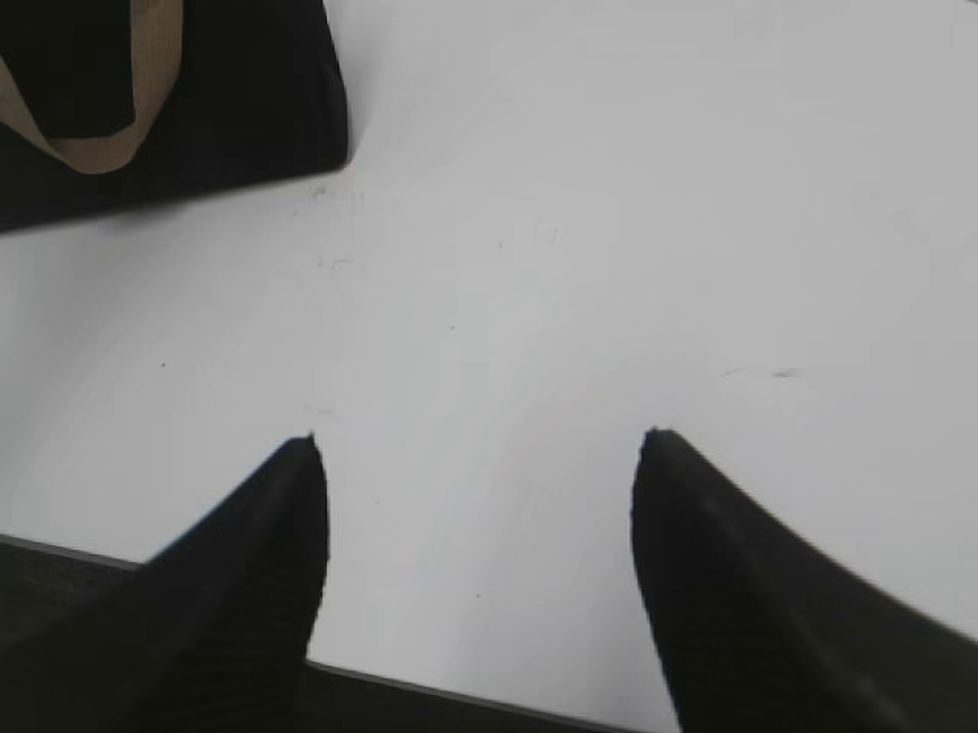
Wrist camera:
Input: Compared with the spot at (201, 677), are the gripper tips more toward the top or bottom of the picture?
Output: The gripper tips are closer to the top edge than the spot at (201, 677).
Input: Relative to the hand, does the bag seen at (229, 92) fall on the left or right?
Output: From what I can see, left.
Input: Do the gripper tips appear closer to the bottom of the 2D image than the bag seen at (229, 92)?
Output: Yes.
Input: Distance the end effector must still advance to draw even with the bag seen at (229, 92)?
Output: Estimated 0.344 meters.
